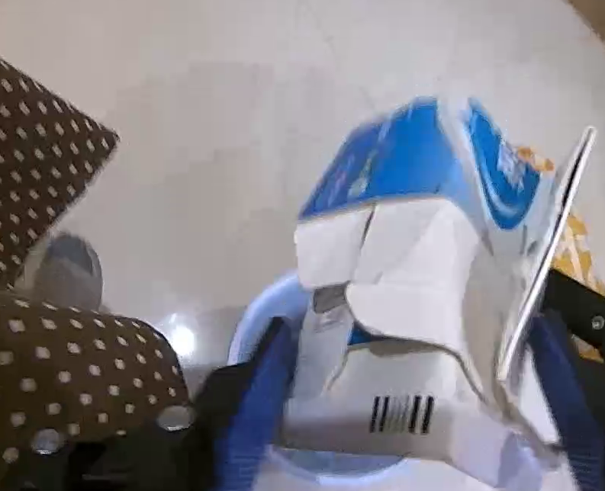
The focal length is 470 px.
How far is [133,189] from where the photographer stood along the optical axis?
867mm

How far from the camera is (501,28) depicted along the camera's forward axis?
1.144 m

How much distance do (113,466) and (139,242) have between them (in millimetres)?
805

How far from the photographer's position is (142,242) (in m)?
0.836

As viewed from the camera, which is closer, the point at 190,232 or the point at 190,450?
the point at 190,450

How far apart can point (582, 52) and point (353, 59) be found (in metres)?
0.763

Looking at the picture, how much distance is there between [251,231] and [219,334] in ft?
0.645

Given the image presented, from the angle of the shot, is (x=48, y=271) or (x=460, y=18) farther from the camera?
(x=460, y=18)

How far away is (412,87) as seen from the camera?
102.2 centimetres

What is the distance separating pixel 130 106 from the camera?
0.930 m

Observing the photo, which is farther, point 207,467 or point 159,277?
point 159,277

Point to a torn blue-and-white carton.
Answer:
[408, 260]

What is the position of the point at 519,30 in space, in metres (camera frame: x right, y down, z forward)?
(0.610, -0.626, 1.152)

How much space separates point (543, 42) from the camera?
3.771ft

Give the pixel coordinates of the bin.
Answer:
[255,328]

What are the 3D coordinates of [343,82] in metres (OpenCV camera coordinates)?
(0.084, -0.362, 1.005)

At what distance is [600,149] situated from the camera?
1.033 m

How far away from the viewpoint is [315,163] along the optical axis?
3.036ft

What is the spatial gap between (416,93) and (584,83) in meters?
0.564
